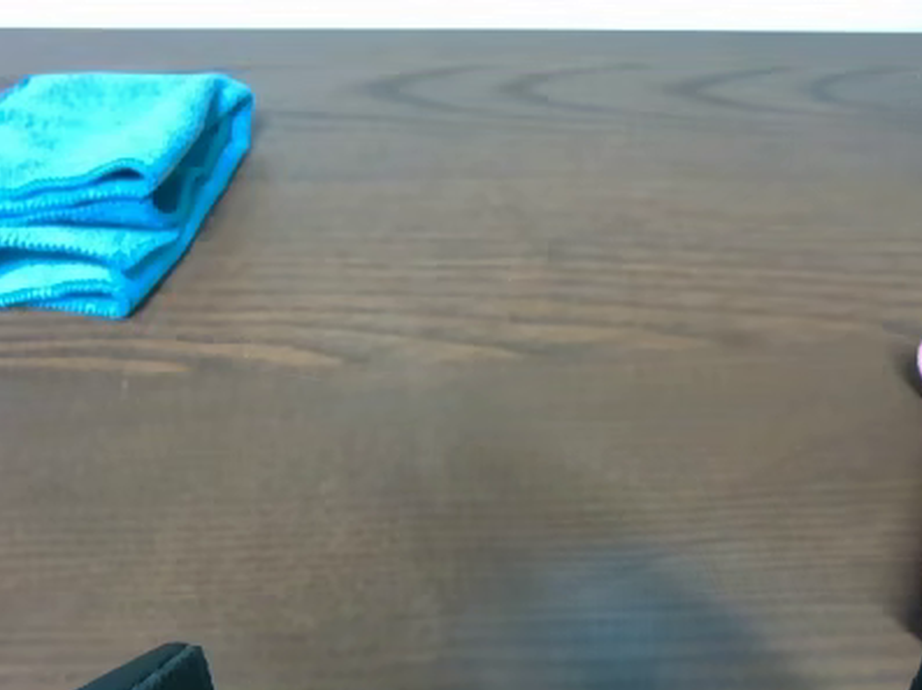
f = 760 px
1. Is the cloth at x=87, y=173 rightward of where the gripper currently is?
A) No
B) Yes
A
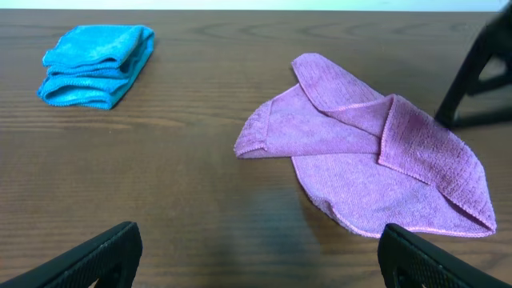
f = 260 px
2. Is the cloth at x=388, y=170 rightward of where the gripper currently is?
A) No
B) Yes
B
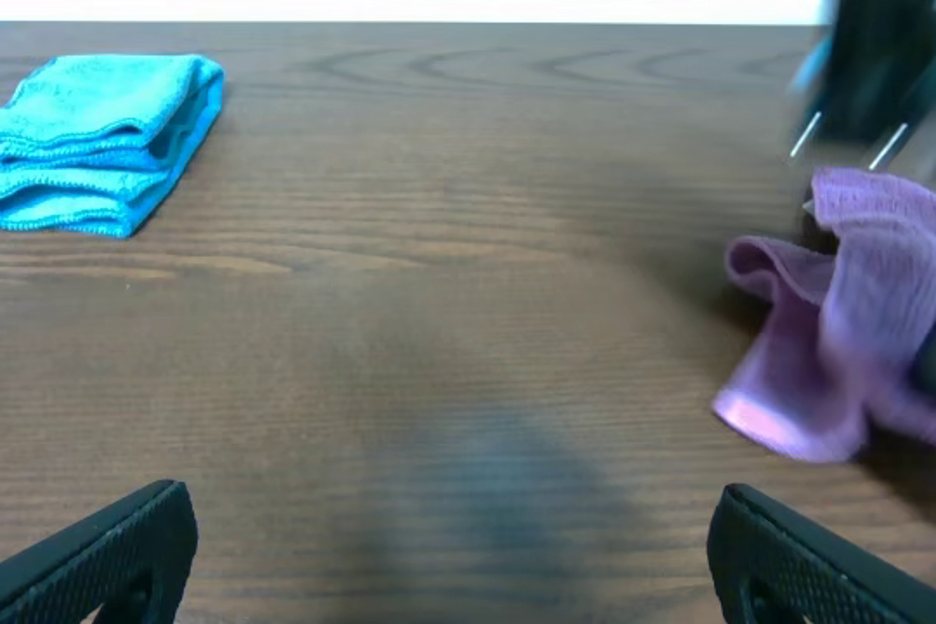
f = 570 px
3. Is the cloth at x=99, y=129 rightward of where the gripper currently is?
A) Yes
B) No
B
